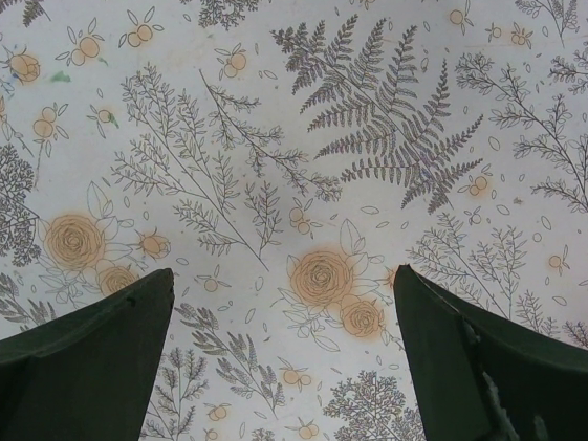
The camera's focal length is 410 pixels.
Question: I'd like the distance from the camera to the spot at (408, 21). (in metres) A rough figure will do. Number only.
Answer: 0.26

Question: Would you say the spot at (344, 131) lies more than 0.1 m from where the camera is?
Answer: Yes

Question: Is the camera more than 0.1 m away from the spot at (368, 340)?
Answer: Yes

Question: From the camera, how far is the spot at (80, 206), in metres? A rough figure will do. Number only.
Answer: 0.27

Question: I'd like to know the distance between the spot at (368, 340) and the spot at (182, 268). (in metres) A rough figure will do. Number only.
Answer: 0.14

